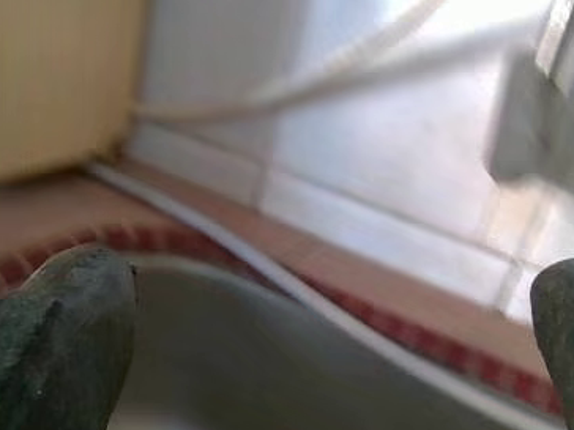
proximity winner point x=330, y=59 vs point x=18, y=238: Point x=18, y=238.
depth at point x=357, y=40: 43 cm.
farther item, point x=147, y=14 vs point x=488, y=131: Point x=147, y=14.
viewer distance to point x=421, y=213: 43 cm.
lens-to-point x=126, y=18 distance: 44 cm.
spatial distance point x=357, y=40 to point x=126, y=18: 16 cm.
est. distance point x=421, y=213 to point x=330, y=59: 12 cm.
